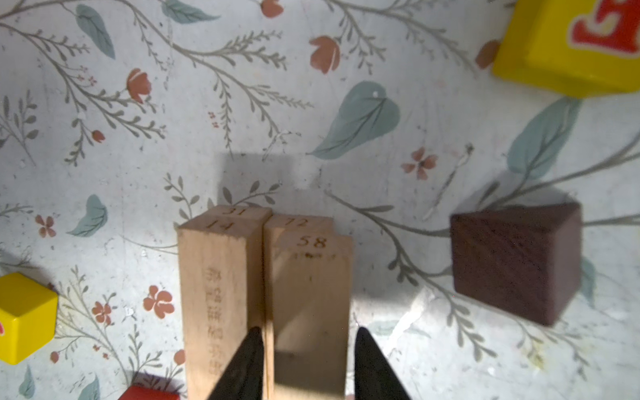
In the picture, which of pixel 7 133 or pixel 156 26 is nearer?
pixel 156 26

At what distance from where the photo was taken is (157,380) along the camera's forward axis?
0.143 m

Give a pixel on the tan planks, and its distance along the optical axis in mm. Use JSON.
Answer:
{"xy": [225, 286], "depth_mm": 88}

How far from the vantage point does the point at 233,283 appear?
0.087 meters

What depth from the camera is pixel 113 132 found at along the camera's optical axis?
113 mm

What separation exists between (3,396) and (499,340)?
0.285m

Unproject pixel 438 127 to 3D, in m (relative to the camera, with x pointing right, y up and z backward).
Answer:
(0.041, 0.024, -0.094)

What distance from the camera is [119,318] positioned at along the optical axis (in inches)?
5.41

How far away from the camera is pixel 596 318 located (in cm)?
10.1

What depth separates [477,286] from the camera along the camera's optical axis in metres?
0.099

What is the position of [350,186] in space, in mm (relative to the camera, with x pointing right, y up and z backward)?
(11, 5, -104)

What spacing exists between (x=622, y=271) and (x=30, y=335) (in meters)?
0.253

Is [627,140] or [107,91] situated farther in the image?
[107,91]

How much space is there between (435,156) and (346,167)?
0.032 meters

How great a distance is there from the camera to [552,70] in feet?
0.231

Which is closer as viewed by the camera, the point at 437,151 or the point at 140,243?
the point at 437,151

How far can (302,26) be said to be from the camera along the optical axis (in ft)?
0.304

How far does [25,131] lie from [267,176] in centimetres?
11.9
